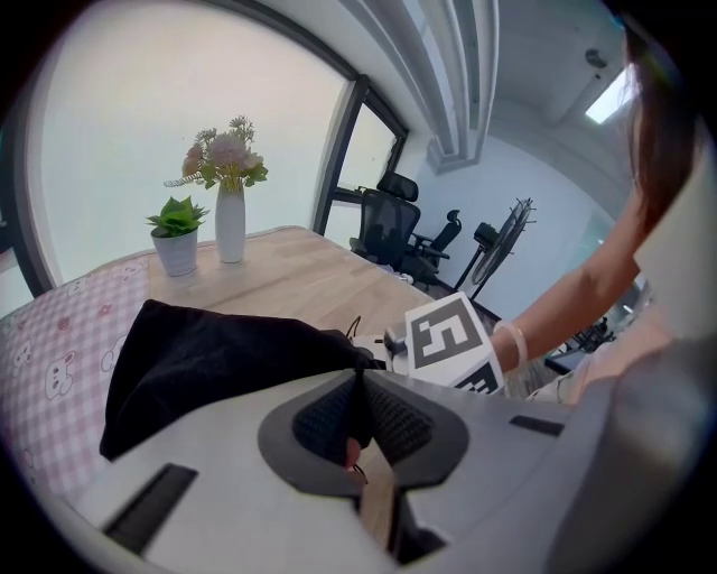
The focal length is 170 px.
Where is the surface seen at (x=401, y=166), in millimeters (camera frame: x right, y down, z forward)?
(489, -1355, 1658)

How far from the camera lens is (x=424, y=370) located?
10.9 centimetres

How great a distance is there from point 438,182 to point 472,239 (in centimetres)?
103.9

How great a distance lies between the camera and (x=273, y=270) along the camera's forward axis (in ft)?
1.35

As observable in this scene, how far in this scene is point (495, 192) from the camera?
6.265 ft

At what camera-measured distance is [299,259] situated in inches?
19.69

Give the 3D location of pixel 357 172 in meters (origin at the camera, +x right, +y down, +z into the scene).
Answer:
(-0.005, -1.034, 1.370)

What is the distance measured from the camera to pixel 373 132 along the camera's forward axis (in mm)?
1203

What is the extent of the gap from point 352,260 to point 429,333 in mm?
510

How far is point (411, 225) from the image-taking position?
1386mm

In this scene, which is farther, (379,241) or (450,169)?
(450,169)

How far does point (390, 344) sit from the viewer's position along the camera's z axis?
0.502 feet

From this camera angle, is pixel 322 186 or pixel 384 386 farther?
pixel 322 186

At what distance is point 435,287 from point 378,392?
9.387 feet

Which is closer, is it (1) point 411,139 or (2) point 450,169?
(1) point 411,139

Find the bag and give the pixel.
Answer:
(213, 360)

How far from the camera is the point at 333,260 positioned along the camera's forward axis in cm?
56.5
